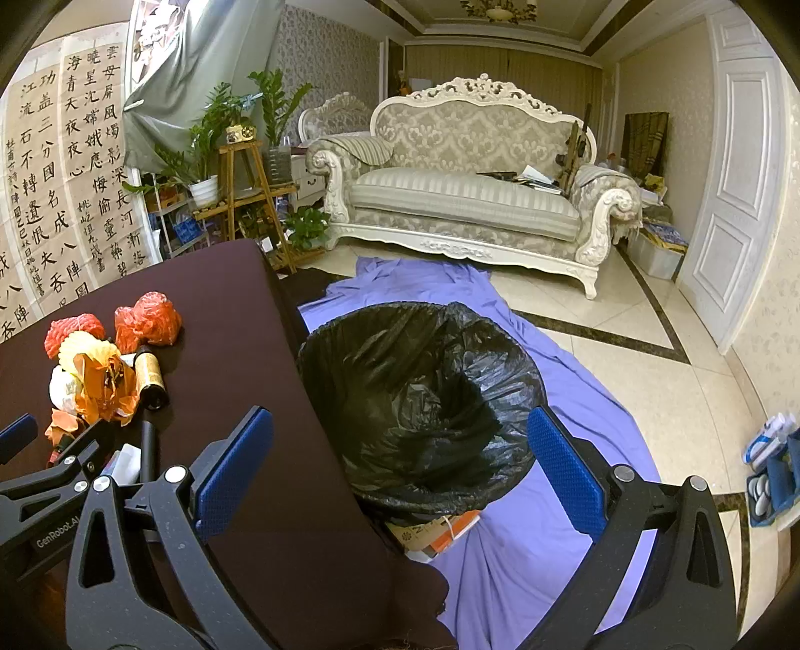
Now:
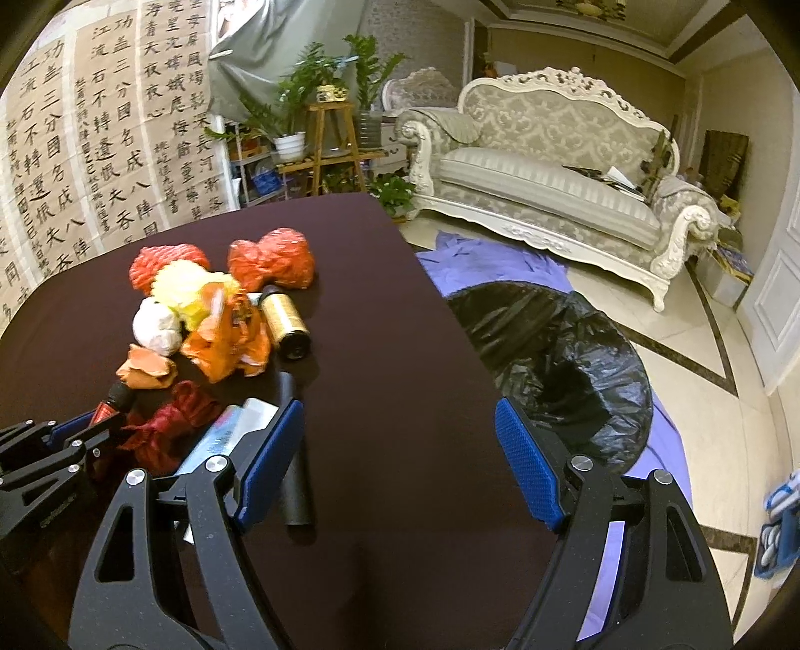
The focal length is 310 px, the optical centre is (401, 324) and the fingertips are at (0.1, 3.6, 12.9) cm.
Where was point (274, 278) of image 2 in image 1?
[146, 338]
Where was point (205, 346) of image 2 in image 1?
[84, 404]
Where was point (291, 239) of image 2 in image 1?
[155, 302]
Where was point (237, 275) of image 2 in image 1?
[121, 338]
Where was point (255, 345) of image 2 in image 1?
[127, 399]
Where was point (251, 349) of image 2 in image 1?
[122, 403]
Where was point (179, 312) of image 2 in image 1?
[78, 377]
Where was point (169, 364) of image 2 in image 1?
[78, 421]
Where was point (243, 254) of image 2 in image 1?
[123, 319]
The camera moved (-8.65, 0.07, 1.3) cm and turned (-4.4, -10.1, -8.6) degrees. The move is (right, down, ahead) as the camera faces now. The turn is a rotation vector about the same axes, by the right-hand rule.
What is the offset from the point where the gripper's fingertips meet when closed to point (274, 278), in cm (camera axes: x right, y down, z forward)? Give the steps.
Match in image 1: (146, 338)
Lens distortion: too large to triangulate
Estimated depth ≈ 23.3 cm
Right of the camera ≈ -10.3 cm
Down from the camera ≈ -3.7 cm
Offset = (right, down, depth) − fingertips = (-10.3, -3.7, 23.3) − (0.1, 3.6, 12.9) = (-10.4, -7.3, 10.4) cm
Between the fingers? no
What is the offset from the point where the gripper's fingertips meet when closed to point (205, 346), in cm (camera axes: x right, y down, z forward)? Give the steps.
Match in image 1: (84, 404)
Lens distortion: too large to triangulate
Estimated depth ≈ 14.3 cm
Right of the camera ≈ -10.7 cm
Down from the camera ≈ 1.2 cm
Offset = (right, down, depth) − fingertips = (-10.7, 1.2, 14.3) − (0.1, 3.6, 12.9) = (-10.8, -2.4, 1.4) cm
Between the fingers? no
